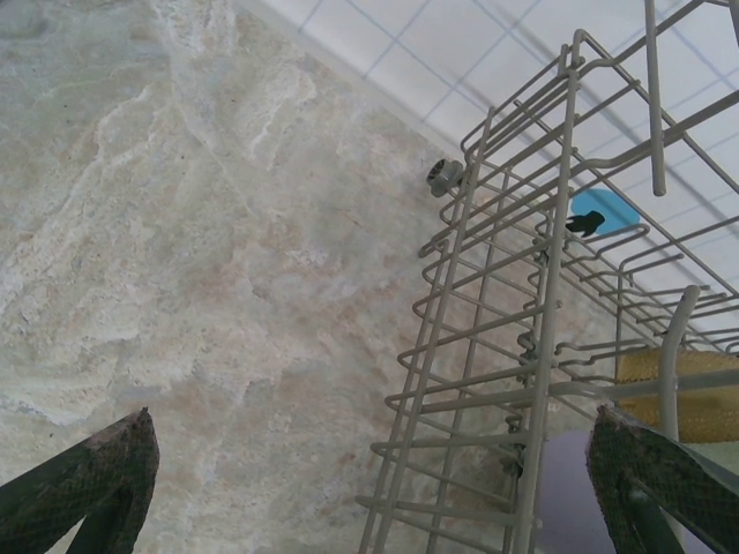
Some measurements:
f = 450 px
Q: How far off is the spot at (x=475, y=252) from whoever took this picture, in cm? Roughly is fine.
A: Looks like 42 cm.
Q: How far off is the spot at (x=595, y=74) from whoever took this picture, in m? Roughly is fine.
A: I'd say 0.39 m.
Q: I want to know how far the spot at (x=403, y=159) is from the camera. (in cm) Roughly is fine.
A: I'd estimate 42 cm.
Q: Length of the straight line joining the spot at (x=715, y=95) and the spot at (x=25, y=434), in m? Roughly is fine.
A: 0.54 m
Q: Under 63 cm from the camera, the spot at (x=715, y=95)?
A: Yes.
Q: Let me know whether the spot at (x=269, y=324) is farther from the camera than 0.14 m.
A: Yes.
